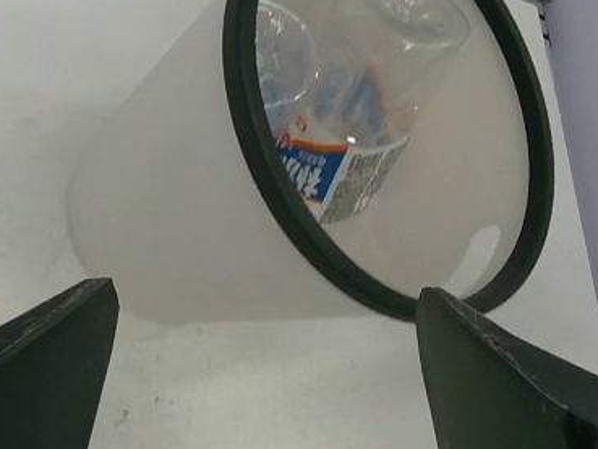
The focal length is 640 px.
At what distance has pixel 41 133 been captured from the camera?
42.8cm

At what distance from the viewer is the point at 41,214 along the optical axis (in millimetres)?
417

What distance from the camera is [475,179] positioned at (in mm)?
352

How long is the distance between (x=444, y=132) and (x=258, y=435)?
10.55 inches

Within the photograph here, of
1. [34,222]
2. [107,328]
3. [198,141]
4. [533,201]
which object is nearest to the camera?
[107,328]

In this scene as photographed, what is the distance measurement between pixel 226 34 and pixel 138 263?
0.20 m

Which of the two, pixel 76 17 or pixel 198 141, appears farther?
pixel 76 17

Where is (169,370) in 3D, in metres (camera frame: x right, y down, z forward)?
(-0.092, 0.103, 0.449)

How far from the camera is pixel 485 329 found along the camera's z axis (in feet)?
0.37

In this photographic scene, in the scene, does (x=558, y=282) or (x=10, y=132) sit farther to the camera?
(x=558, y=282)

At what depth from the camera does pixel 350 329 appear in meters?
0.56

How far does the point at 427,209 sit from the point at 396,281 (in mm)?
62

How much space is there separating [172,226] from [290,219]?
0.11 m

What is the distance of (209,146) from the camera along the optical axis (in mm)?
257

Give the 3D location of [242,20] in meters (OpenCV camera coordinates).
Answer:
(-0.021, -0.075, 0.233)

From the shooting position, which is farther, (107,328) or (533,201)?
(533,201)

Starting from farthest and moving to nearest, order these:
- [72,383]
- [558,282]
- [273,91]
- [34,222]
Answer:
[558,282], [34,222], [273,91], [72,383]

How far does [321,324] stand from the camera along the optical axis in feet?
1.77

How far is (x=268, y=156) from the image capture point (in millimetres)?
229

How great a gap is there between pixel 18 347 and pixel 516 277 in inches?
9.77

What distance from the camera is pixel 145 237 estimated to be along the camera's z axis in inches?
14.27

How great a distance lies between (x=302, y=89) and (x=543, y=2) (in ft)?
2.50

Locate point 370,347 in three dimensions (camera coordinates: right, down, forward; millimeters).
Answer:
(63, 109, 569)
